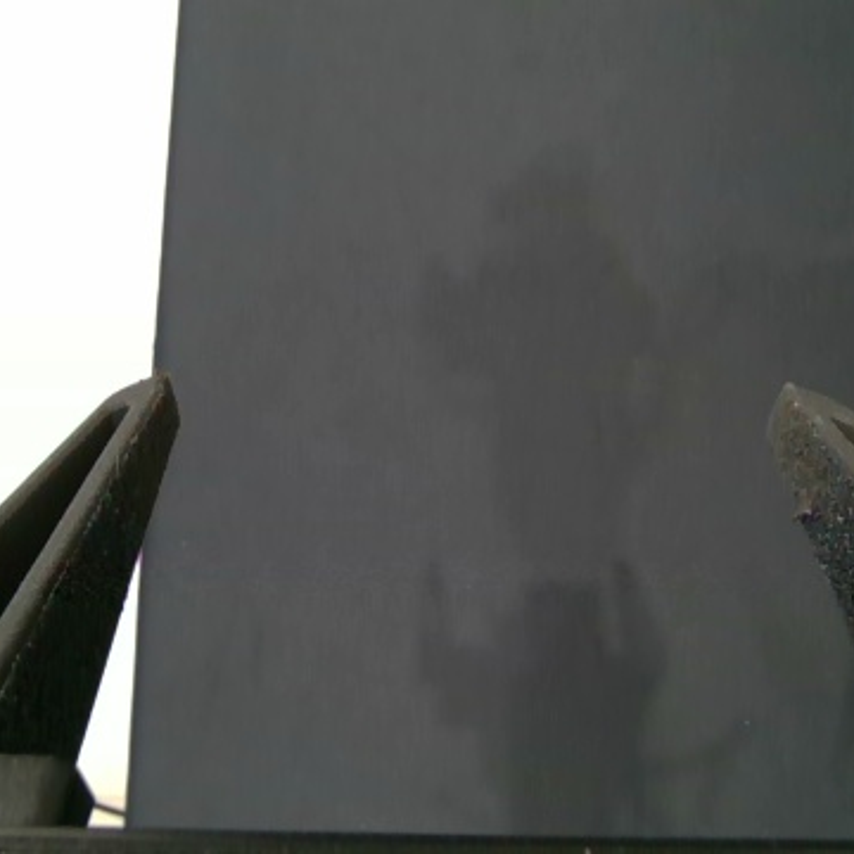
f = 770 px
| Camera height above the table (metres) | 0.45 |
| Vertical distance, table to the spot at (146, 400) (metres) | 0.35 |
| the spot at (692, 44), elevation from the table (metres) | 0.00 |
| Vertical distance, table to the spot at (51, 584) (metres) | 0.38 |
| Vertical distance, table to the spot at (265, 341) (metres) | 0.00 |
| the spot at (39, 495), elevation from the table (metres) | 0.37 |
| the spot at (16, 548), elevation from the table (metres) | 0.37 |
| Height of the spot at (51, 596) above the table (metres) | 0.38 |
